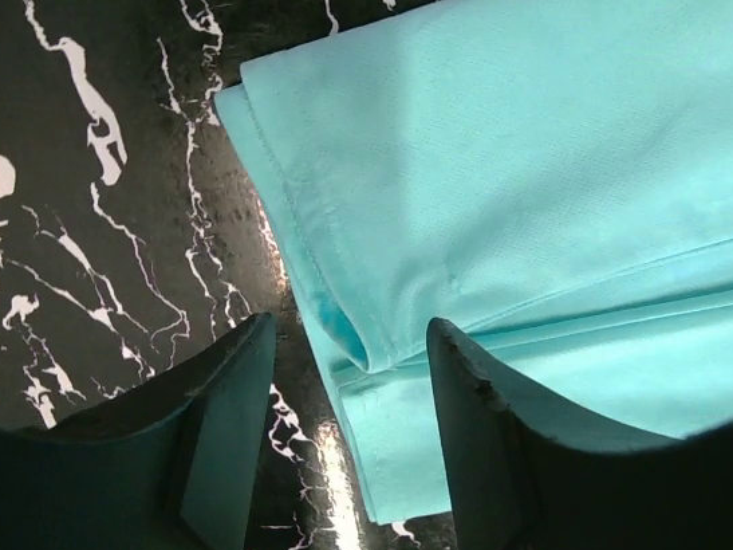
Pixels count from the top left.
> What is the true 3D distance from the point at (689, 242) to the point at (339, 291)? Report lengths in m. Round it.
About 0.14 metres apart.
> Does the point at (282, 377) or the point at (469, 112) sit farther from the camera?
Probably the point at (282, 377).
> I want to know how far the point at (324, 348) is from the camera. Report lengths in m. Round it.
0.22 metres.
